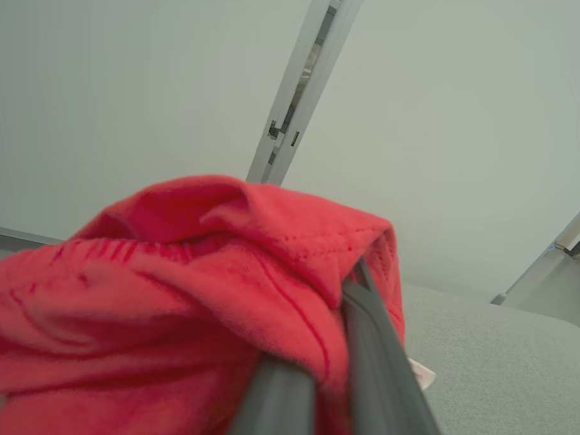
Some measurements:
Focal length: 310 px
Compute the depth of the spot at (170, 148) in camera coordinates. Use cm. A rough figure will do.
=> 68cm.
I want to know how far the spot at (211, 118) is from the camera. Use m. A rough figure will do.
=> 0.66m.
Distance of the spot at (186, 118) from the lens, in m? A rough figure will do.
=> 0.65m.
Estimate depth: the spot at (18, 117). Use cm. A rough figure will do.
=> 61cm.
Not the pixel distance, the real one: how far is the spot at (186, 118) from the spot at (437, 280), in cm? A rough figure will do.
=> 90cm.
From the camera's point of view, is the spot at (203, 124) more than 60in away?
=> No.
